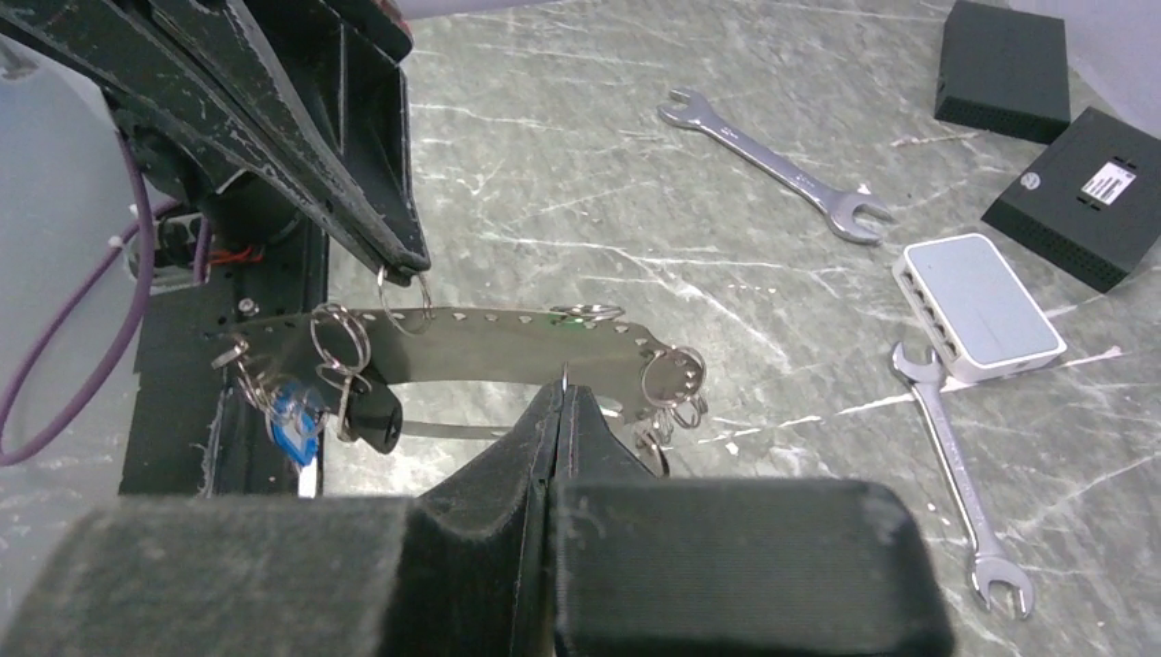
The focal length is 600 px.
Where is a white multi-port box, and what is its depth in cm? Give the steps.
Location: (989, 329)
Edge pixels: (929, 241), (1016, 371)
Span in the image = sqrt((1016 - 929)^2 + (371 - 241)^2) = 156 px
True span: about 10.7 cm
Distance from the camera = focal length * true span / span in the image = 600 * 10.7 / 156 = 41.2 cm
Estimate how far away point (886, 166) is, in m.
0.50
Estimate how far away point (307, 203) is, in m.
0.16
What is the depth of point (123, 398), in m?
0.39
